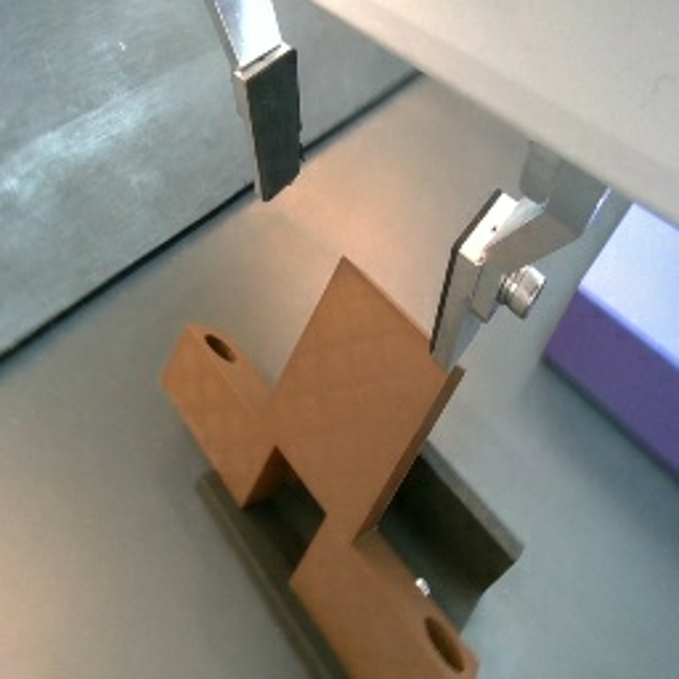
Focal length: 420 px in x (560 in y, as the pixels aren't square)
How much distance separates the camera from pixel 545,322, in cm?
29.1 centimeters
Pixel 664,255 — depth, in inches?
9.8 inches
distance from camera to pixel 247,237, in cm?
31.8 centimeters
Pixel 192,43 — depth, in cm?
31.3 centimeters
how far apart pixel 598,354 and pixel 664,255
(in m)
0.063 meters
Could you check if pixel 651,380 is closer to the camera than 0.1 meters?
No
